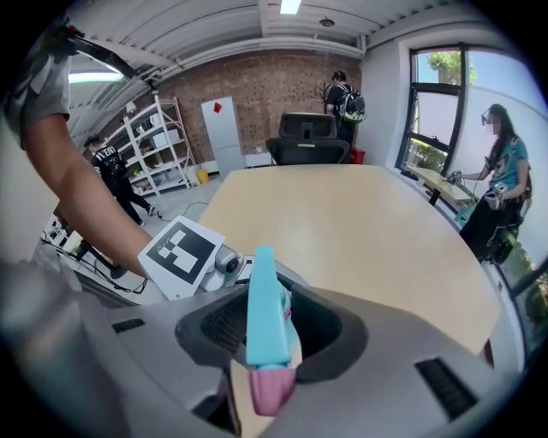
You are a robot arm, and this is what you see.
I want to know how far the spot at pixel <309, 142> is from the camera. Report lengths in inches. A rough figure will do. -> The spot at pixel <309, 142> has a depth from the camera of 25 inches.
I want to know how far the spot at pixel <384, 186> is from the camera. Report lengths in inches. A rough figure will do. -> The spot at pixel <384, 186> has a depth from the camera of 20 inches.
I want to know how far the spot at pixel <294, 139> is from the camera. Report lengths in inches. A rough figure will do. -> The spot at pixel <294, 139> has a depth from the camera of 26 inches.
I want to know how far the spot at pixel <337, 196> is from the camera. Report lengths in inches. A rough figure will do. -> The spot at pixel <337, 196> has a depth from the camera of 18 inches.
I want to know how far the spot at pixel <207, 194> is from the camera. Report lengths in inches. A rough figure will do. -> The spot at pixel <207, 194> has a depth from the camera of 87 inches.
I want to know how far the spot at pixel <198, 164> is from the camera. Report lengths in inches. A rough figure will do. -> The spot at pixel <198, 164> has a depth from the camera of 104 inches.
